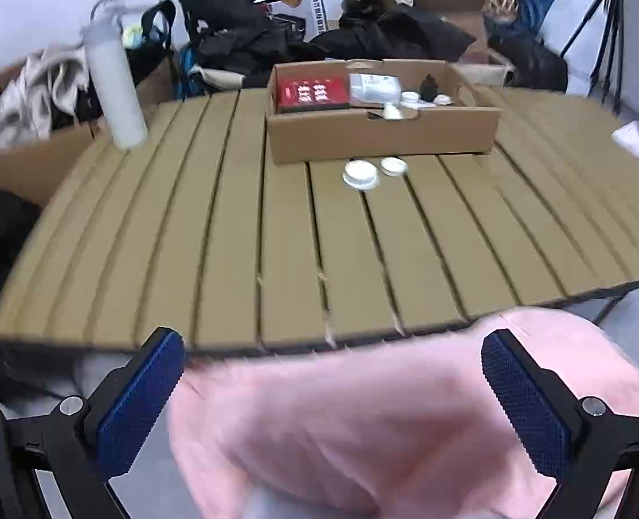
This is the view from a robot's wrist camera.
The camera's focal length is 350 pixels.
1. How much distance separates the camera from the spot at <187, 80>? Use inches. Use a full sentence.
The z-distance from the camera to the spot at <187, 80> is 27.6 inches.
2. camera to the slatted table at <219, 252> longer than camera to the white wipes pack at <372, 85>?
No.
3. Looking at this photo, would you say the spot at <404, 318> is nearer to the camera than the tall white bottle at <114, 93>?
Yes.
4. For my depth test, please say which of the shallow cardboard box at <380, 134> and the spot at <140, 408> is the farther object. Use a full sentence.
Between the shallow cardboard box at <380, 134> and the spot at <140, 408>, the more distant from the lens is the shallow cardboard box at <380, 134>.
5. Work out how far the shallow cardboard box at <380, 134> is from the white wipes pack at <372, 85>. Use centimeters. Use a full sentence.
Taking depth into account, the shallow cardboard box at <380, 134> and the white wipes pack at <372, 85> are 14.7 centimeters apart.
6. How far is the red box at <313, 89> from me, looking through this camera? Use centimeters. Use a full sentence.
The red box at <313, 89> lies at roughly 52.1 centimeters from the camera.
